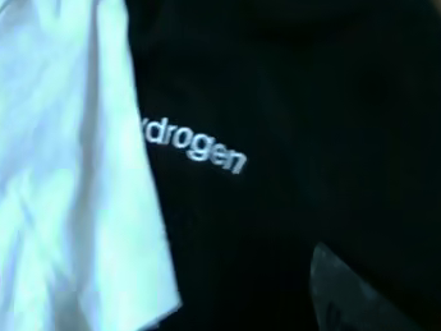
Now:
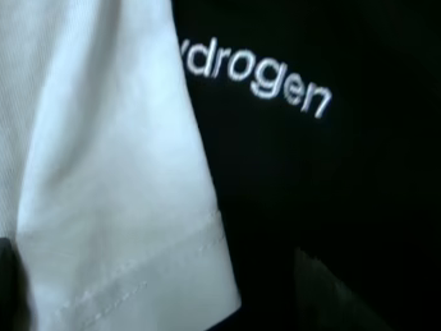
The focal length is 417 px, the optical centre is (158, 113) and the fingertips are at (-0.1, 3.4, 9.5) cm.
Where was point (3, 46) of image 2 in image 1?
[19, 127]
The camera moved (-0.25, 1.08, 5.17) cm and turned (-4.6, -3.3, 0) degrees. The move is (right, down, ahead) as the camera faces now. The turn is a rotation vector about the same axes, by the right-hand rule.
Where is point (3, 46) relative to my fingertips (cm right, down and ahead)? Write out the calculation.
Match in image 1: (19, 127)
Lens distortion: small
Corrected for the turn = (19, 127) rotated by (4.6, 3.3, 0) degrees = (45, 94)
Disparity in y = 94 - 46 = 48 px
Pixels from centre = 94 - 113 = -19 px
Depth = (focal length * move down - pixels from centre * move ahead) / disparity = (417 * 1.08 - (-19) * 5.17) / 48 = (450.36 - (-98.23)) / 48 = 548.59 / 48 = 11.4 cm
Right of the camera = (x - centre x) * depth / focal length = (3 - 158) * 11.4 / 417 = -4.2 cm
Down from the camera = (y - centre y) * depth / focal length = (46 - 113) * 11.4 / 417 = -1.8 cm
From the fingertips = (right, down, depth) - fingertips = (-4.2, -1.8, 11.4) - (-0.1, 3.4, 9.5) = (-4.1, -5.2, 1.9) cm
Is that point where the fingertips would close? no
